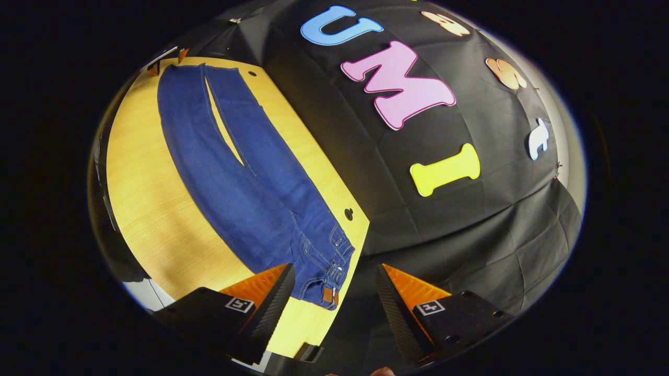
Query: Point [429, 136] and the waist: which is further from the camera? Return JSON.
Result: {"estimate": "point [429, 136]"}
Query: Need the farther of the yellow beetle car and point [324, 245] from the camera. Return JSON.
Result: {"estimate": null}
